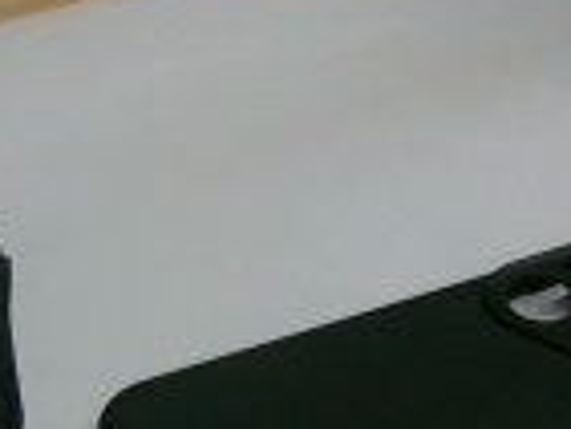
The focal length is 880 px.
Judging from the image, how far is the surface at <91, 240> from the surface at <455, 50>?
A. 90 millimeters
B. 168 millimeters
B.
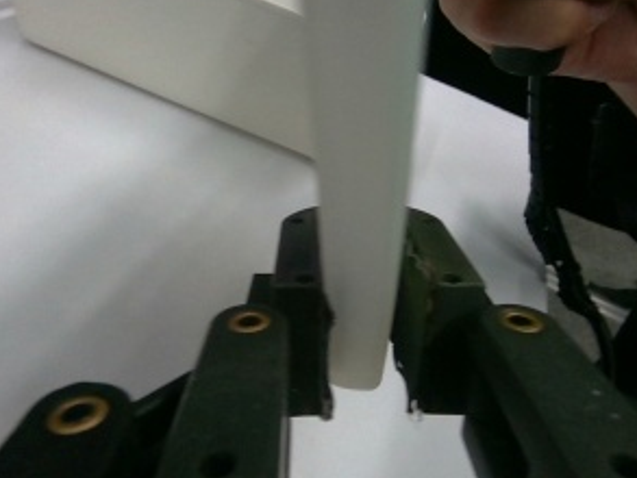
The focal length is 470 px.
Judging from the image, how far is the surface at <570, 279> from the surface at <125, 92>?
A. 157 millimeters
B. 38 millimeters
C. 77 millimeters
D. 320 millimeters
D.
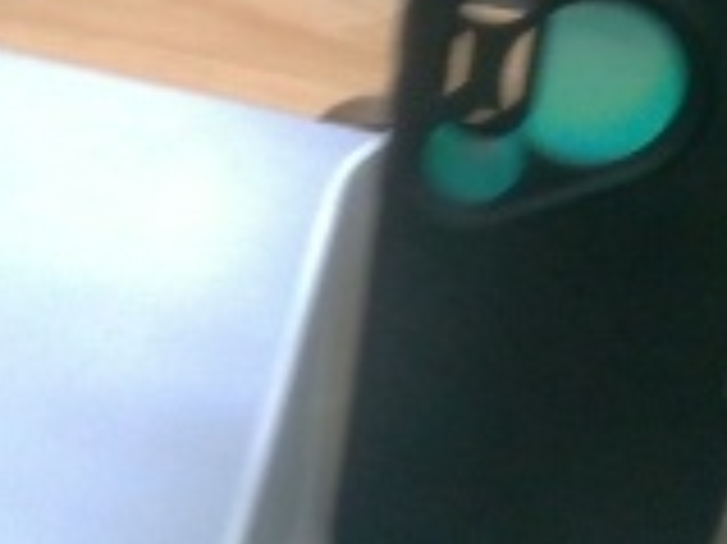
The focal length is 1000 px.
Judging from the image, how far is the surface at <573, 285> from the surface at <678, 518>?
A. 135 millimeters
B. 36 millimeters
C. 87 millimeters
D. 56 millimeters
D.
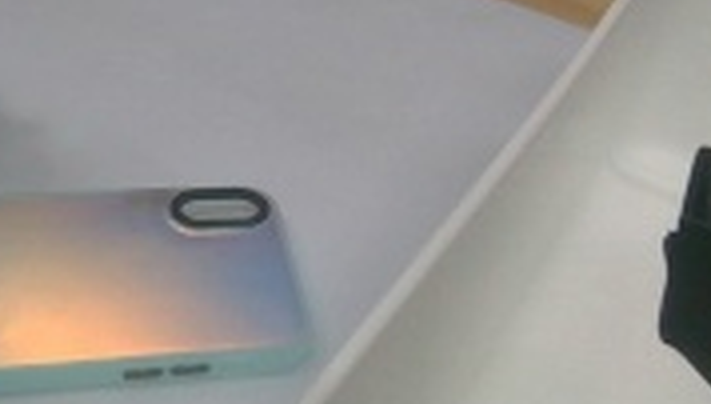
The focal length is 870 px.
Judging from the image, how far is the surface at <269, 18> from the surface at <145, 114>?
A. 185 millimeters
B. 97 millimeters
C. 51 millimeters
B.
